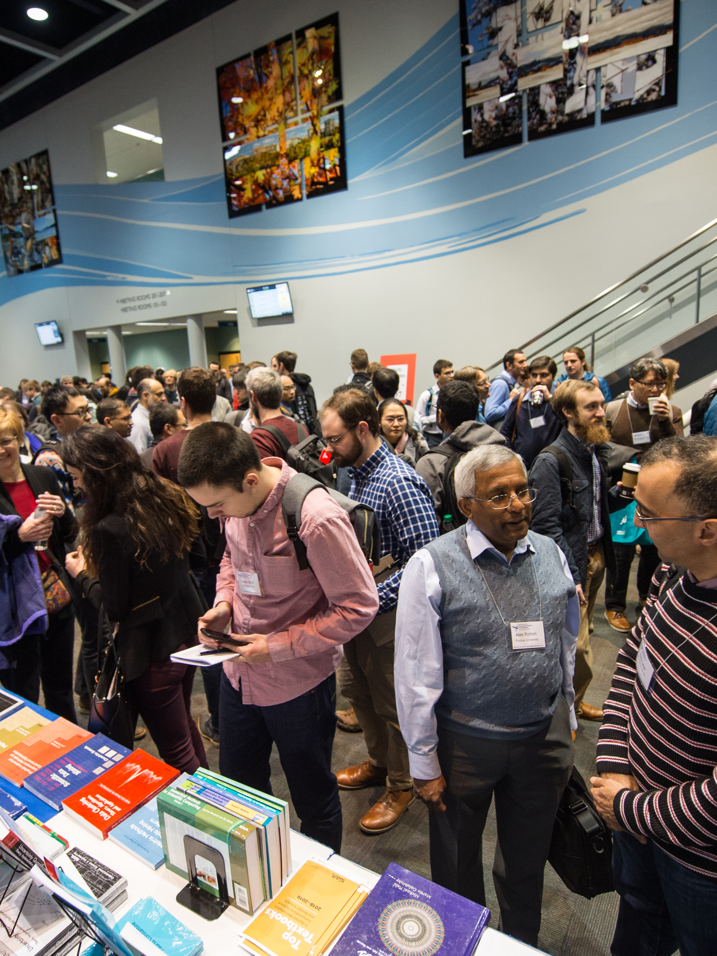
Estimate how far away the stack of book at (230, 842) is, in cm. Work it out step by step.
Edges: (227, 778), (227, 903)
True span ~ 24.2 cm
Span in the image = 903 - 778 = 125 px
Focal length ~ 580 px
Distance = focal length * true span / span in the image = 580 * 24.2 / 125 = 112.3 cm
